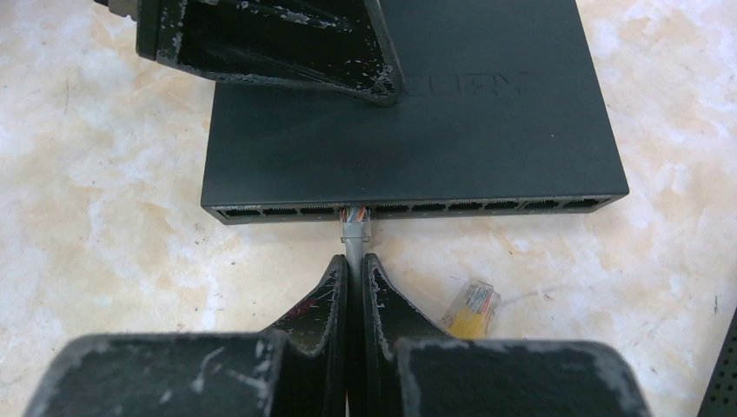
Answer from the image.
**Question:** Depth to the spot at [155, 305], please. Write numbers in words.
**Answer:** fifteen centimetres

**Question:** Guess how far the spot at [317, 213] is from the lens. Write numbers in words.
**Answer:** fifteen centimetres

**Question:** depth of the spot at [268, 119]
Write numbers in words.
**Answer:** fifteen centimetres

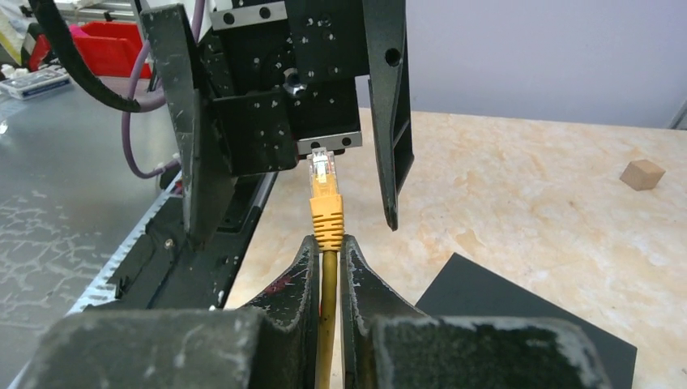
**Question:** Depth to the spot at [587, 67], please. Write numbers in words.
**Answer:** sixty-three centimetres

**Question:** Guess how far the spot at [612, 92] is from the lens. Write numbers in words.
**Answer:** sixty-five centimetres

**Question:** depth of the spot at [55, 255]
Write numbers in words.
**Answer:** thirty-five centimetres

